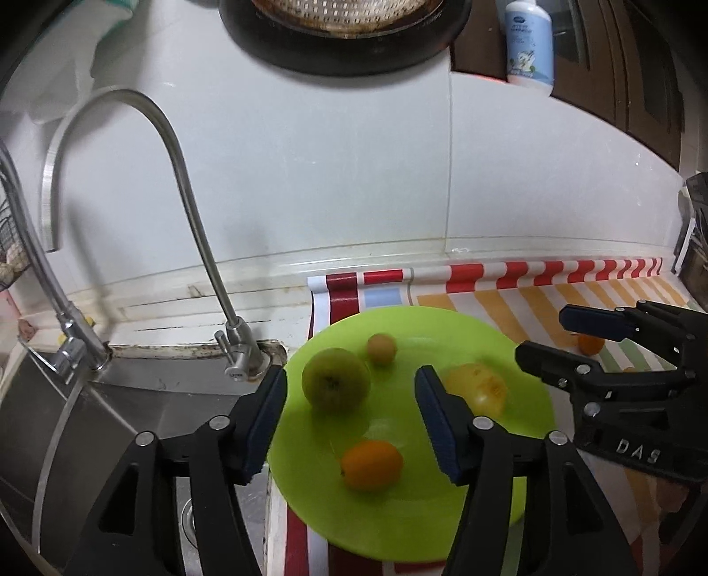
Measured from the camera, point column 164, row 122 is 108mm away.
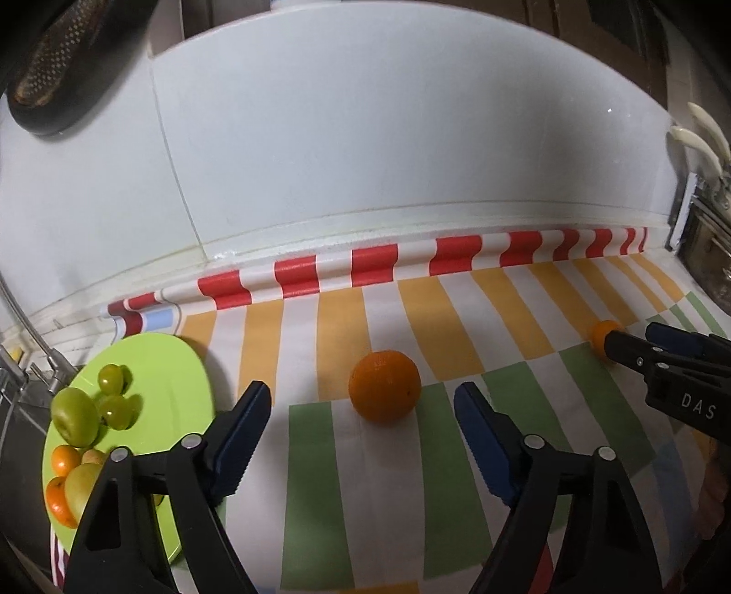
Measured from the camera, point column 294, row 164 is 194mm away.
